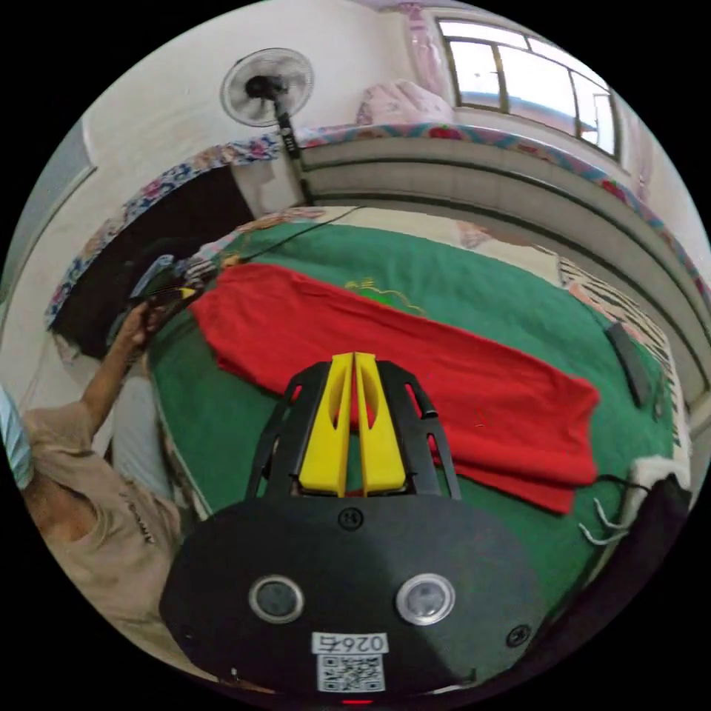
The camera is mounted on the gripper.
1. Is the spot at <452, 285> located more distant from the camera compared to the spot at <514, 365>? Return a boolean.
true
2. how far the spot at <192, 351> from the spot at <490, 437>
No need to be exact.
27 in
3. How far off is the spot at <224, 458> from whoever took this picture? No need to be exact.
12 in
